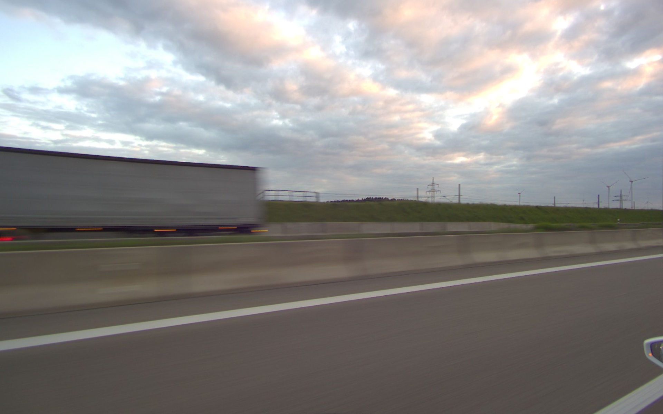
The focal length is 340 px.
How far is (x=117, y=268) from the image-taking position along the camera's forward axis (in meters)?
5.15

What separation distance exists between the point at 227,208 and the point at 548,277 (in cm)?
1435

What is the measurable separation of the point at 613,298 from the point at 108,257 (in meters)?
8.15

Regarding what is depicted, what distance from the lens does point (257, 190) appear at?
18315 mm

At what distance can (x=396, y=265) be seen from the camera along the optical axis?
766 centimetres

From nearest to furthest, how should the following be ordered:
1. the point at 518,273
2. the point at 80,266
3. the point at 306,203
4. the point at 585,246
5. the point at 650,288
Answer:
the point at 80,266, the point at 650,288, the point at 518,273, the point at 585,246, the point at 306,203

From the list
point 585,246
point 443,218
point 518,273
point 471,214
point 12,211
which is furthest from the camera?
point 471,214

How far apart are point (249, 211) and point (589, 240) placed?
15.0m

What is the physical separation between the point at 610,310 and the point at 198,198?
52.7 feet

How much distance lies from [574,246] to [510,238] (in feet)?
11.5

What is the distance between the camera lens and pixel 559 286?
6.61 m

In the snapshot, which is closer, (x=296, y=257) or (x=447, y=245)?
(x=296, y=257)

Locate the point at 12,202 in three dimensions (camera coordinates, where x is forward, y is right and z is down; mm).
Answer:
(13319, -12613, -265)

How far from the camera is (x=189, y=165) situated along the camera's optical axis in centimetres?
1666

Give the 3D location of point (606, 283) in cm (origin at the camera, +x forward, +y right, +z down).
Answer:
(698, 560, 145)

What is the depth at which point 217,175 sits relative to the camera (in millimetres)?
17336

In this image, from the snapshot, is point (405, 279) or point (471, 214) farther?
point (471, 214)

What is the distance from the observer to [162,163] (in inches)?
632

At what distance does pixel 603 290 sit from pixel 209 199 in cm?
1569

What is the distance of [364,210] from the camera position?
3575 centimetres

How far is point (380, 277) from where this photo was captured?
7114 mm

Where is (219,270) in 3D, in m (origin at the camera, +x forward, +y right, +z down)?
(5.89, -1.98, 1.03)

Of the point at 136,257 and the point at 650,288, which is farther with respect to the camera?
the point at 650,288
